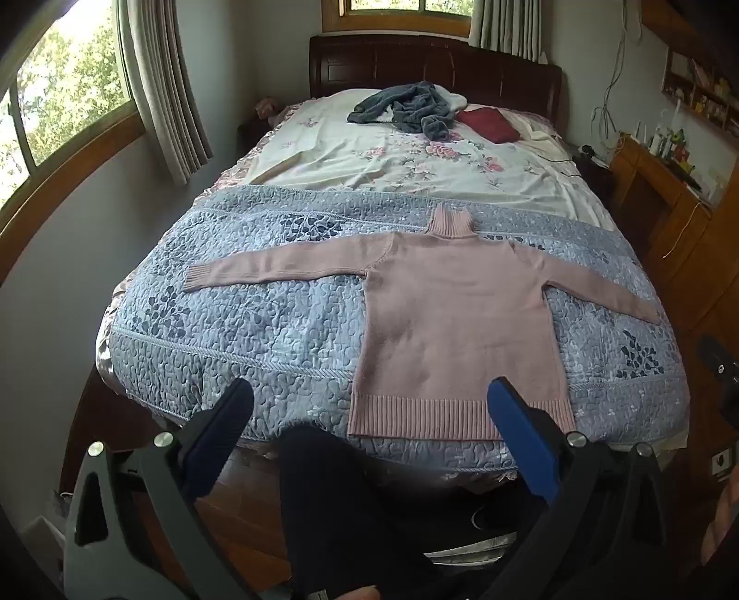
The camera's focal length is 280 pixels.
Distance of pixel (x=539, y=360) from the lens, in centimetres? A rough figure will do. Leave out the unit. 50
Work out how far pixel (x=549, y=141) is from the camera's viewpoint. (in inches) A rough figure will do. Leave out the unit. 48
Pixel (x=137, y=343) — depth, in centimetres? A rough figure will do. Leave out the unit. 50
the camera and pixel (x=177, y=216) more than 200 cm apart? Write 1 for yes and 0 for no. 0
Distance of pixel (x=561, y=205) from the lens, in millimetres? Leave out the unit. 883
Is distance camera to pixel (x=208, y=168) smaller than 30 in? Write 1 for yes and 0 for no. 0
